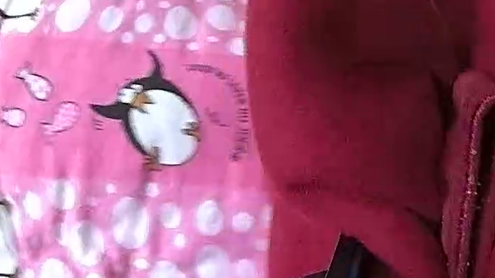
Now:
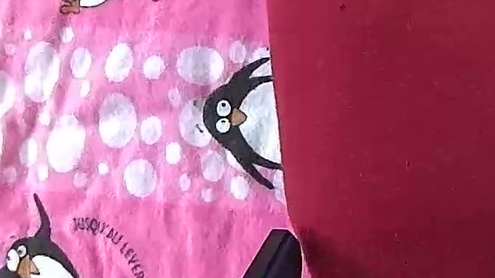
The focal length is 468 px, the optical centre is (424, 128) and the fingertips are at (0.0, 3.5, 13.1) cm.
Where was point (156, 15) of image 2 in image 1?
[238, 175]
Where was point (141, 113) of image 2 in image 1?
[235, 258]
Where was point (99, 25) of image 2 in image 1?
[184, 182]
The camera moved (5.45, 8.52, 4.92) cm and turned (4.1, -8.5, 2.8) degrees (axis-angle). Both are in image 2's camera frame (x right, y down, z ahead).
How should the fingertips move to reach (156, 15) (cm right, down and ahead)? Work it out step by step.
In image 1: (238, 175)
Lens distortion: too large to triangulate
Depth by eye ≈ 16.2 cm
Right of the camera ≈ -10.8 cm
Down from the camera ≈ -4.5 cm
Offset = (right, down, depth) - fingertips = (-10.8, -4.5, 16.2) - (0.0, 3.5, 13.1) = (-10.8, -8.0, 3.1) cm
Is that point where the fingertips would close? no
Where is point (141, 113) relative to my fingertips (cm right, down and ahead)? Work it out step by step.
In image 1: (235, 258)
Lens distortion: too large to triangulate
Depth by eye ≈ 15.6 cm
Right of the camera ≈ -10.8 cm
Down from the camera ≈ -0.6 cm
Offset = (right, down, depth) - fingertips = (-10.8, -0.6, 15.6) - (0.0, 3.5, 13.1) = (-10.8, -4.1, 2.5) cm
Is that point where the fingertips would close? no
